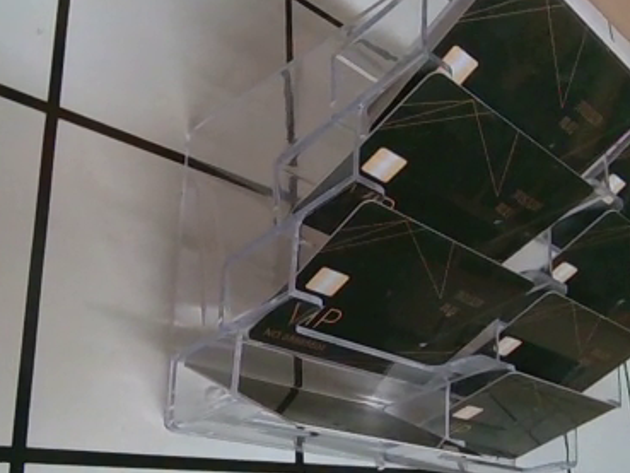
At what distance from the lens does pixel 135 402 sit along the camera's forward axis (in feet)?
0.619

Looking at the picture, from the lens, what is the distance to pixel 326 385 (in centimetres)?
24.7

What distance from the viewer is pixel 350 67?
0.612 feet

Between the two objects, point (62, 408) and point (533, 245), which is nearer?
point (62, 408)

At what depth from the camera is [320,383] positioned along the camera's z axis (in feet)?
0.803

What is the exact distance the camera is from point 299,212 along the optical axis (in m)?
0.179

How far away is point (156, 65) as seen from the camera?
233mm

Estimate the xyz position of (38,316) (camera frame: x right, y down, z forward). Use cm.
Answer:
(-7.4, 2.1, 17.5)

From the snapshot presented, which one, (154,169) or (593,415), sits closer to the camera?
(154,169)

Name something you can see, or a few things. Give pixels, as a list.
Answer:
- clear rack (231, 217)

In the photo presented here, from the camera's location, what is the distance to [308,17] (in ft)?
1.008

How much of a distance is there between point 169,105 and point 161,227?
0.046m

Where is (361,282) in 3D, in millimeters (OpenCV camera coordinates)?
(13, 13, 196)

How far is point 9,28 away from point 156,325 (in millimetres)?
98

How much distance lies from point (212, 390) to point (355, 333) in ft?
0.159

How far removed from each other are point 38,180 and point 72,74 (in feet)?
0.130

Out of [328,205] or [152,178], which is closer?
[328,205]

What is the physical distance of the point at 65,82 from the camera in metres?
0.204
